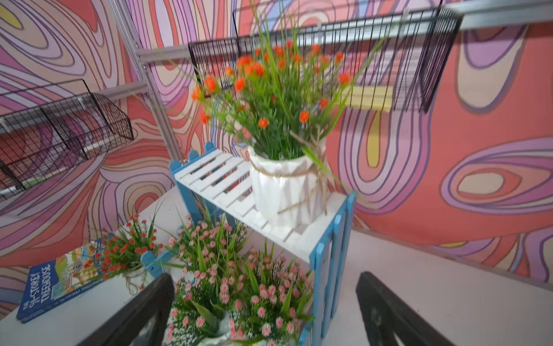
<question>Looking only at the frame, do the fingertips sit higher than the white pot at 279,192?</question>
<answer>Nope</answer>
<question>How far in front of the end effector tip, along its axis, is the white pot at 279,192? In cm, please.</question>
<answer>10.5</answer>
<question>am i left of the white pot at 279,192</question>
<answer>Yep</answer>
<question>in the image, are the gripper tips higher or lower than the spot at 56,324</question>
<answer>Higher</answer>
